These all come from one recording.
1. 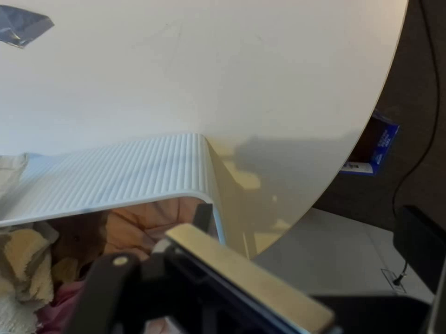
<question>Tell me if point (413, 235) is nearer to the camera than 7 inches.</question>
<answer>Yes.</answer>
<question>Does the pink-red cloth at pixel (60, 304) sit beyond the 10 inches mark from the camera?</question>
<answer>Yes.</answer>
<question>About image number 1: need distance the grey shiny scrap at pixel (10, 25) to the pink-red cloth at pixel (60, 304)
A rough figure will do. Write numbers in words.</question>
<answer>Twelve inches.</answer>
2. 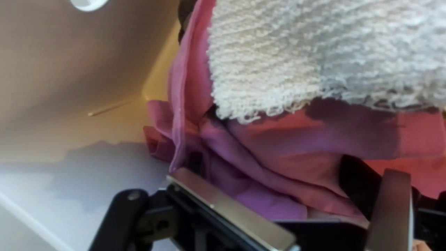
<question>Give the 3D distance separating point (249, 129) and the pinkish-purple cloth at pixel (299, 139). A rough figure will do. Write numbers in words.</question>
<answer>One inch.</answer>
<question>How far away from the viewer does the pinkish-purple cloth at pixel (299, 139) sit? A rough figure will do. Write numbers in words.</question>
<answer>Five inches.</answer>
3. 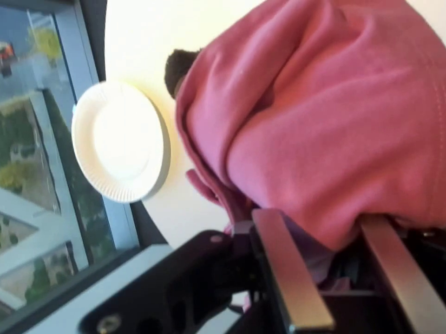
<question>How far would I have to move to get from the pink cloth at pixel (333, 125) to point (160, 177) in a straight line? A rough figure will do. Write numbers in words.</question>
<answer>Twenty-one inches.</answer>
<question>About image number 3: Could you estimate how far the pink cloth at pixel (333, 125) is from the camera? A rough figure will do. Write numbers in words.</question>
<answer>Four inches.</answer>
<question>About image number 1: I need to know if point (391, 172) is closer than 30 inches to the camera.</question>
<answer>No.</answer>
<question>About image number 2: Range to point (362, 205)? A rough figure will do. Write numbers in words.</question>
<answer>Five inches.</answer>
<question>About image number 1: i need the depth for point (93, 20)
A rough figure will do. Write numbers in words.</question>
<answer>Fourteen inches.</answer>
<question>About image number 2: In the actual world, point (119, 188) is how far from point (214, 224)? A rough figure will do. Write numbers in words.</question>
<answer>Five inches.</answer>
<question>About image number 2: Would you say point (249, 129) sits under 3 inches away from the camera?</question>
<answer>No.</answer>
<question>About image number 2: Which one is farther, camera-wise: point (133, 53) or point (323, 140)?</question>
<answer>Point (133, 53).</answer>
